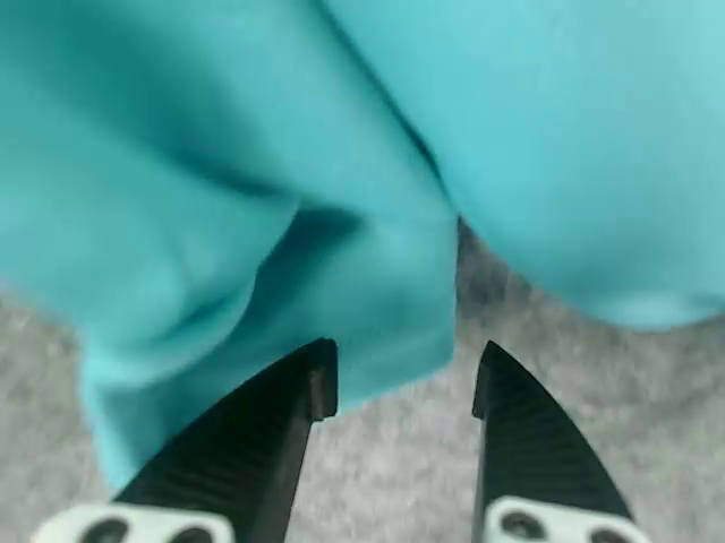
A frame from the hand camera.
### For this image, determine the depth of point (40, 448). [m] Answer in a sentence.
In this image, the depth of point (40, 448) is roughly 0.170 m.

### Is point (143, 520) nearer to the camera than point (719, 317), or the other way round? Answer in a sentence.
From the camera's viewpoint, the closer of point (719, 317) and point (143, 520) is point (143, 520).

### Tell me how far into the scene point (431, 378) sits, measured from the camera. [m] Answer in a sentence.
From the lens, point (431, 378) is about 0.162 m away.

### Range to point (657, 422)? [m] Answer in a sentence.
Relative to the camera, point (657, 422) sits at a depth of 0.167 m.

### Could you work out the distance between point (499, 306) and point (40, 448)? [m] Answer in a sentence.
The distance of point (499, 306) from point (40, 448) is about 0.156 m.

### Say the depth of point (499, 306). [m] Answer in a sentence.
In camera coordinates, point (499, 306) has a depth of 0.152 m.

